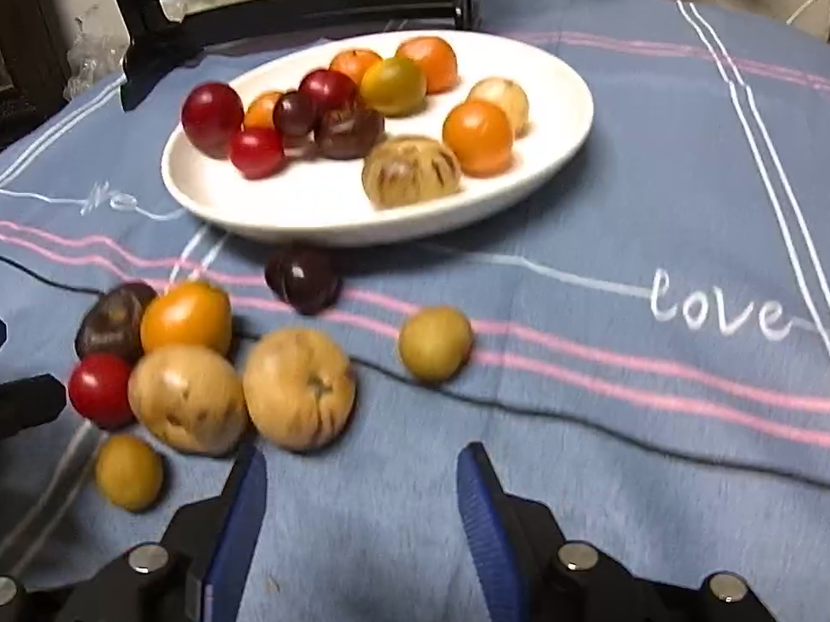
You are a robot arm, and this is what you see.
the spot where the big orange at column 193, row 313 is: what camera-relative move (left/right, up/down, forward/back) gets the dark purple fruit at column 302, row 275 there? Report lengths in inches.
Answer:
Left: 1.6 in, then down: 0.6 in, then back: 0.8 in
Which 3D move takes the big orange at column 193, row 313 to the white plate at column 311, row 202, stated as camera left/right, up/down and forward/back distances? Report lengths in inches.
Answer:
Right: 1.5 in, then up: 2.4 in, then forward: 3.1 in
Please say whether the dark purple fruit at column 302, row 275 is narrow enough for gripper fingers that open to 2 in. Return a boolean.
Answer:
True
